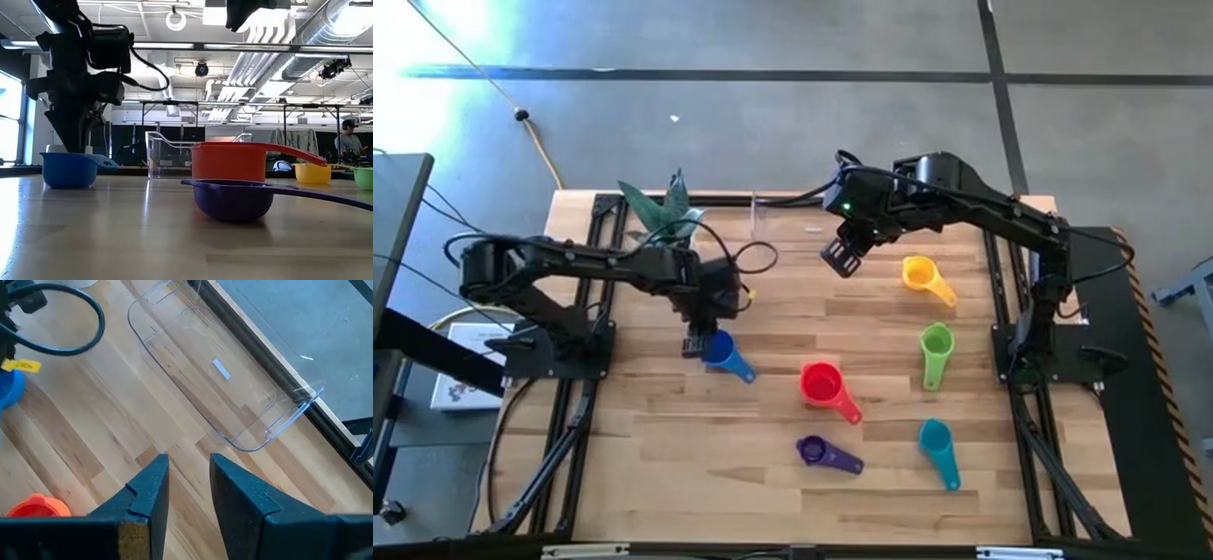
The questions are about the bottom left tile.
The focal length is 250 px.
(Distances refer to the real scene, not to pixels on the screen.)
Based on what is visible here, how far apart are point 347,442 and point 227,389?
8.76 inches

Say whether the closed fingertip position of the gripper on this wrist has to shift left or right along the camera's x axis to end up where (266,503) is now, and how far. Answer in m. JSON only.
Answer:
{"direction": "right", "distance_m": 0.018}

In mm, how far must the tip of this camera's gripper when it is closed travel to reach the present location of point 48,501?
313

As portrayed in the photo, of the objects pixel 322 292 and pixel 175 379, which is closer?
pixel 175 379

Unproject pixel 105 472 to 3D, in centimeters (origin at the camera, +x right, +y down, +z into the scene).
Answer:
(-13.0, 8.4, 39.3)

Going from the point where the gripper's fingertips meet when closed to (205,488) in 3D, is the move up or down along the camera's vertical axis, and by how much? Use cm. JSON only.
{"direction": "down", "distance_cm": 9.2}

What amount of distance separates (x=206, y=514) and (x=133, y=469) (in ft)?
0.452

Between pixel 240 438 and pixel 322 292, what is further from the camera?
pixel 322 292

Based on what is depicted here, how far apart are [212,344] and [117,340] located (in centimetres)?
16.6

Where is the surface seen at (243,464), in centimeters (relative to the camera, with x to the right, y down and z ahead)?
(9.4, 7.4, 42.9)

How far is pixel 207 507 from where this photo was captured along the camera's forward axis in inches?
16.13

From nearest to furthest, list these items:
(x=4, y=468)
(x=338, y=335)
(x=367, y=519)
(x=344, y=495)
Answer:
(x=367, y=519)
(x=4, y=468)
(x=344, y=495)
(x=338, y=335)

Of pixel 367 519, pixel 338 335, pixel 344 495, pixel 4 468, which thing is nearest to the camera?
pixel 367 519

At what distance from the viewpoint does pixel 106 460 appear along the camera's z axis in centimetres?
39.6

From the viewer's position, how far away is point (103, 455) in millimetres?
397

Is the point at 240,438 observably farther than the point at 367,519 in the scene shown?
Yes

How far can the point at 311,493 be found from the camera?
1.437 feet

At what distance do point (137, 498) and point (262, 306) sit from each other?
1.579 metres

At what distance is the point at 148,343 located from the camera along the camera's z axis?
435 mm

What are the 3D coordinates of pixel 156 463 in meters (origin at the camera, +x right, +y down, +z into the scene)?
(-0.011, 0.016, 0.092)

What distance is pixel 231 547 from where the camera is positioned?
0.270 ft

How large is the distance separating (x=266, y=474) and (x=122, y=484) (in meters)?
0.239

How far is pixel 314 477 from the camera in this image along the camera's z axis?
443 mm

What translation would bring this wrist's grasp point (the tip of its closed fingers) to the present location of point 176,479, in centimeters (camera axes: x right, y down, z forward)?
(-2.0, 7.7, 29.9)

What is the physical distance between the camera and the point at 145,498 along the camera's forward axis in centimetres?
6.5

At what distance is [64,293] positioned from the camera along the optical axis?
426 millimetres

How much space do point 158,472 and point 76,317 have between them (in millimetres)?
432
